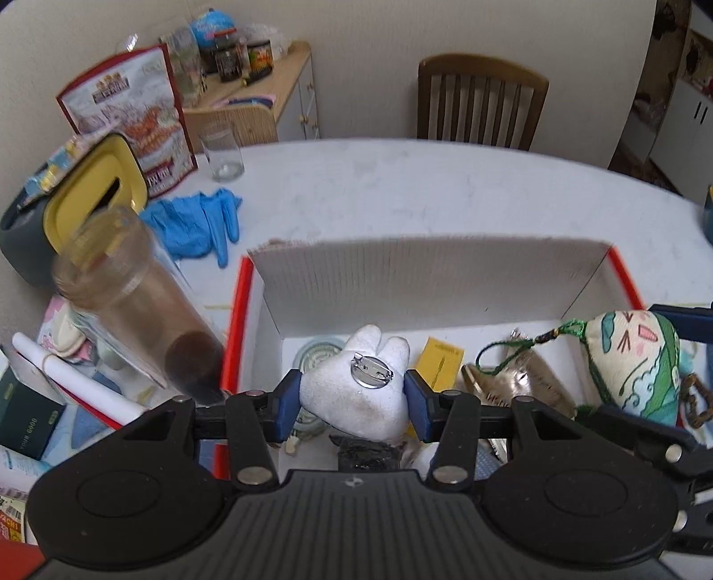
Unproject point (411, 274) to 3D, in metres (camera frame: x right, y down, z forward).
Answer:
(0.041, -0.016, 0.234)

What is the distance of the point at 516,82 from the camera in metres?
0.813

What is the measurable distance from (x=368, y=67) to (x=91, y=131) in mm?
880

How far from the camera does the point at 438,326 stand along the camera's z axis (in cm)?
28.7

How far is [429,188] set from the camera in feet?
1.352

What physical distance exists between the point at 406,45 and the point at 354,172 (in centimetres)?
75.1

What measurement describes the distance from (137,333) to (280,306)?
4.73 inches

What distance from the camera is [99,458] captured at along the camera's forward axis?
52 mm

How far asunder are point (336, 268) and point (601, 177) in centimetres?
54.1

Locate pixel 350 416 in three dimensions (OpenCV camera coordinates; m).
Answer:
(-0.001, 0.052, 0.141)

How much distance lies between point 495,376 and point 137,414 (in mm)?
287

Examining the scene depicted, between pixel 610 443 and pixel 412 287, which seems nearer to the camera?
pixel 610 443

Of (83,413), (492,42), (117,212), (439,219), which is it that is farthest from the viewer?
(492,42)

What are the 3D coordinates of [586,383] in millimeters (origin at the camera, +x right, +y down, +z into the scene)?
(211, 77, 240)

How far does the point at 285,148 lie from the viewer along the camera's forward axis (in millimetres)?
484

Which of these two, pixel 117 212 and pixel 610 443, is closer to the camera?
pixel 610 443

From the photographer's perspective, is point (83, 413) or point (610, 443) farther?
point (83, 413)

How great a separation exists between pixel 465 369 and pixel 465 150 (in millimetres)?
378

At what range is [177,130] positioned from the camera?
1.281ft

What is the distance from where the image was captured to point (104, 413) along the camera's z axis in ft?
0.756

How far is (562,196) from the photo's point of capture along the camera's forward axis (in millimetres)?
407

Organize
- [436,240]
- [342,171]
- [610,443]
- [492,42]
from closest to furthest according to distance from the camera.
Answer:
[610,443]
[436,240]
[342,171]
[492,42]

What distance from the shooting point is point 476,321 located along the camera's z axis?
0.937 feet
